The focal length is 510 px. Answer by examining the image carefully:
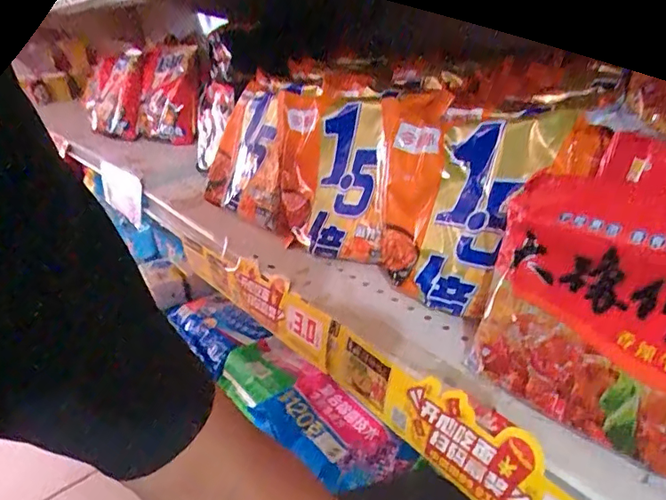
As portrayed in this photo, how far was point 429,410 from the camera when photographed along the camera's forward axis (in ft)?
1.082

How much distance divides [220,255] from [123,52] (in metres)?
0.666

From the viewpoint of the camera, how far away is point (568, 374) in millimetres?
277

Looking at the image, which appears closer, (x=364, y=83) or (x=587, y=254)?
(x=587, y=254)

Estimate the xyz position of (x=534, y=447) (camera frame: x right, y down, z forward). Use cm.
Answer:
(10.8, 10.6, 27.3)

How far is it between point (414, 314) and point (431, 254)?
5.5 centimetres

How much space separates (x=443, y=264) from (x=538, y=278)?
96 mm

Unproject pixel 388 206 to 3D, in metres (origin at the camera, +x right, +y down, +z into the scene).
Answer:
(0.045, -0.036, 0.418)

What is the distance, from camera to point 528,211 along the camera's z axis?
0.291 metres

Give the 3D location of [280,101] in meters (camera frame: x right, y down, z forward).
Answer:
(-0.054, -0.152, 0.523)

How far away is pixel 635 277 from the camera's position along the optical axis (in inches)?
9.77

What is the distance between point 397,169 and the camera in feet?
1.373

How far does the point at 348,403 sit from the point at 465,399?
0.385 metres

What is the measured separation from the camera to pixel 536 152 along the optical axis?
1.264ft

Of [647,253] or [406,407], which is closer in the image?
[647,253]

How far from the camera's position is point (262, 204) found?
54.4cm

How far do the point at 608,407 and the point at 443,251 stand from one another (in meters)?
0.155

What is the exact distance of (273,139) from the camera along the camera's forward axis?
1.741ft

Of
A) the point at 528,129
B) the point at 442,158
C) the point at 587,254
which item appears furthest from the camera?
the point at 442,158

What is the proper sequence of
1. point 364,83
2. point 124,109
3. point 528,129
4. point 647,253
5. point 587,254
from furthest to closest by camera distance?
point 124,109
point 364,83
point 528,129
point 587,254
point 647,253

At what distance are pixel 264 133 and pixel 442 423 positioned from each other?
0.360 metres

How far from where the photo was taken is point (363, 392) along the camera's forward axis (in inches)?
15.17

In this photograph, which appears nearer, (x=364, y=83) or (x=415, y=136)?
(x=415, y=136)
